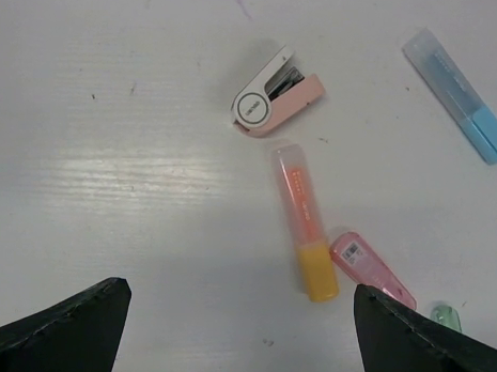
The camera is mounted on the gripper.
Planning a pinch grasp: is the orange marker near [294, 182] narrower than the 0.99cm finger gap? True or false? false
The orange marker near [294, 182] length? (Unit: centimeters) 11.5
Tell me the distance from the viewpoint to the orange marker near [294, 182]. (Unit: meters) 0.304
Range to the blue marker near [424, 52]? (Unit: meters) 0.310
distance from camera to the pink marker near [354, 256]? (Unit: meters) 0.314
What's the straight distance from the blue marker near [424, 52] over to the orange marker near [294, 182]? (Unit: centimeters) 13.8
